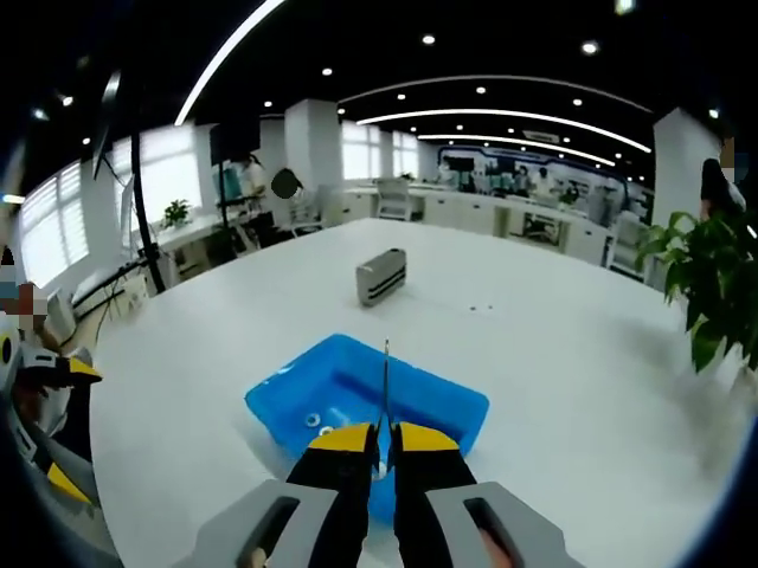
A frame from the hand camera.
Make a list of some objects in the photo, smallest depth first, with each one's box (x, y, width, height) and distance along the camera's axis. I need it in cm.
- blue plastic tray: [245, 335, 244, 189], 25.8 cm
- gray metal box: [356, 248, 50, 58], 40.0 cm
- office chair: [377, 178, 43, 43], 278.5 cm
- computer monitor: [445, 156, 30, 16], 461.9 cm

